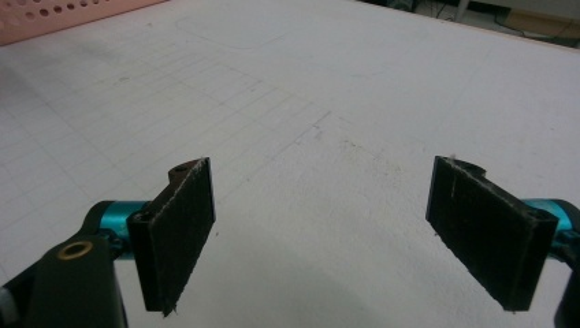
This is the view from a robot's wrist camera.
Measured from the camera, the surface at column 55, row 230 is 16.2cm away.
The segment joining the surface at column 479, row 131 and the surface at column 509, row 175 has a length of 4.5cm.
The depth of the surface at column 479, row 131 is 22.2cm.
Of the surface at column 509, row 175 and the surface at column 235, row 81, nearest the camera position is the surface at column 509, row 175.
